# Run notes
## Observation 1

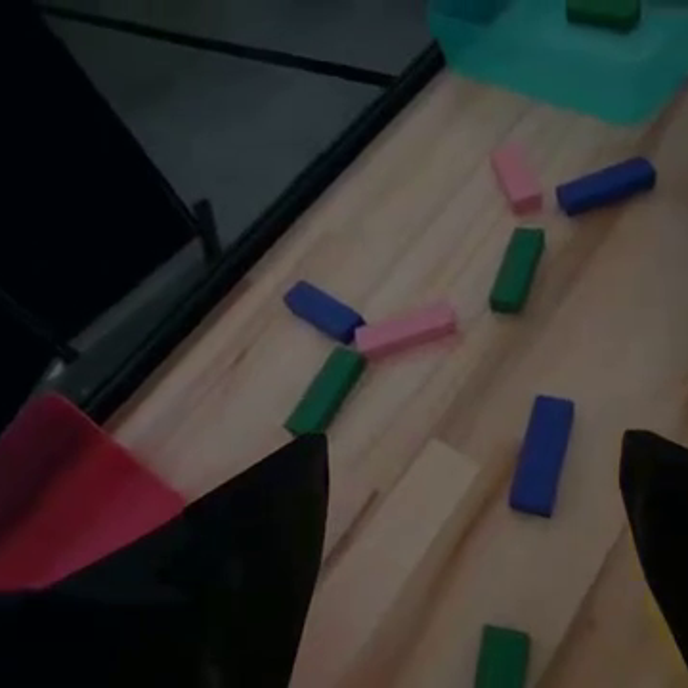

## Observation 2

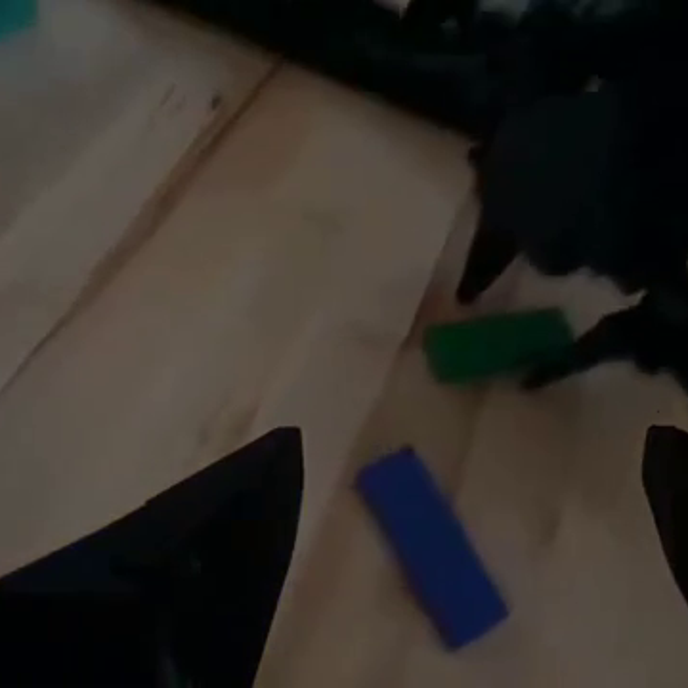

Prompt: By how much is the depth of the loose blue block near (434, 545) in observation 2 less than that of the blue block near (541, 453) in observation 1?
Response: 148 millimeters

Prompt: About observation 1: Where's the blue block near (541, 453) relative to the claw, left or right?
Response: right

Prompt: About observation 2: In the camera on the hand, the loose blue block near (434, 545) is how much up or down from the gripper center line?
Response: down 98 millimeters

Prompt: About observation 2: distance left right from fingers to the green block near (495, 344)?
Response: right 28 millimeters

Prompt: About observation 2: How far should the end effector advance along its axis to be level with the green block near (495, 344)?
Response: around 197 millimeters

